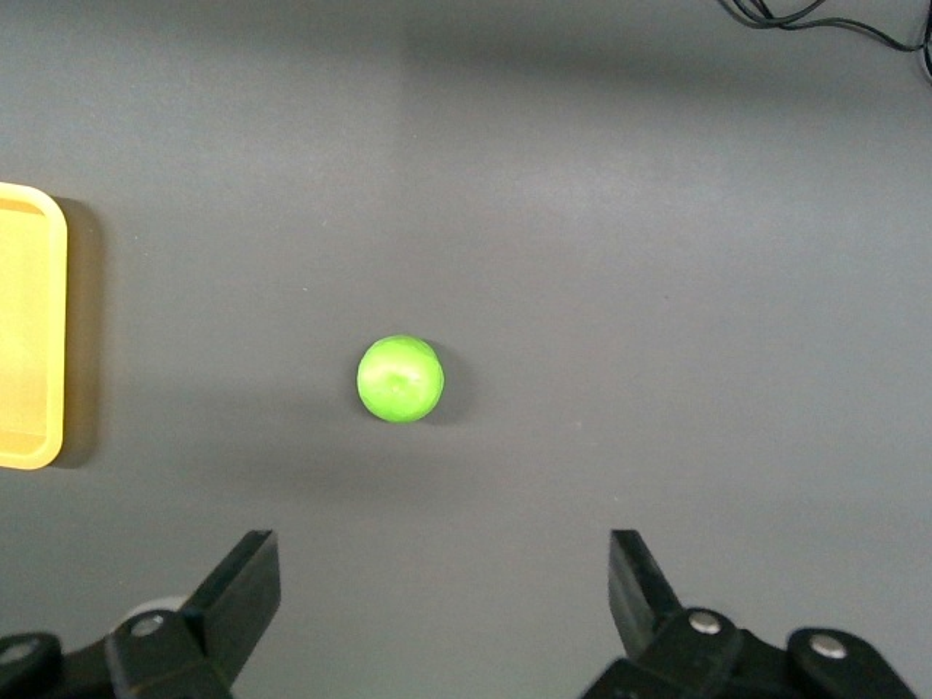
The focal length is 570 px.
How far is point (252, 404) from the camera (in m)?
0.553
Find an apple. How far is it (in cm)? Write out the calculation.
Pixel: (399, 379)
Opposite edges: (356, 379), (444, 379)
Span in pixels = 444 - 356 = 88 px
True span ~ 7.7 cm
Depth = focal length * true span / span in pixels = 570 * 7.7 / 88 = 49.9 cm
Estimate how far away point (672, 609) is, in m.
0.113
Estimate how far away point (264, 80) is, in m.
0.502
